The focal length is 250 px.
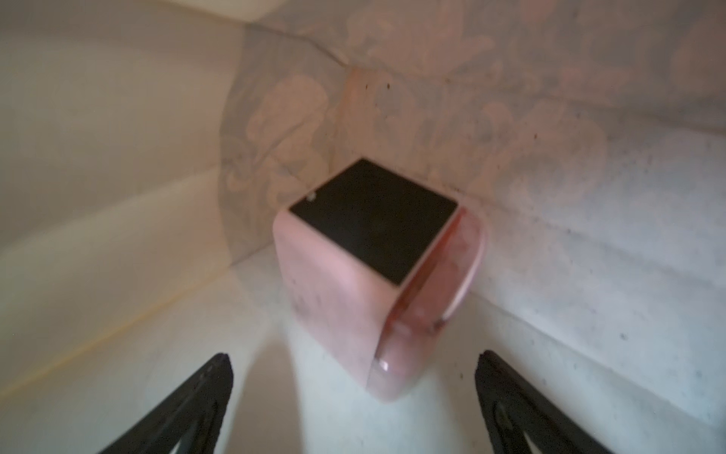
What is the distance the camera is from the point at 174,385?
0.397 feet

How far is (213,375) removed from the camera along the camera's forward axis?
8.4 centimetres

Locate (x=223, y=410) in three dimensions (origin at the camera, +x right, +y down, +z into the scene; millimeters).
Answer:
(-47, 63, 91)

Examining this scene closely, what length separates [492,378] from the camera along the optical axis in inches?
3.51

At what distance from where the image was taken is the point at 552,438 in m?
0.062

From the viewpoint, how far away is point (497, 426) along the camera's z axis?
0.280ft

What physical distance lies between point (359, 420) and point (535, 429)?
7.0cm

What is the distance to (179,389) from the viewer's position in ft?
0.246

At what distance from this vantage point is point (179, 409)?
6.9cm

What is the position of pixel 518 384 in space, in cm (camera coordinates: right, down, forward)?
(4.9, 4.5, 7.6)

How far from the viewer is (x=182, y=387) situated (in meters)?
0.076
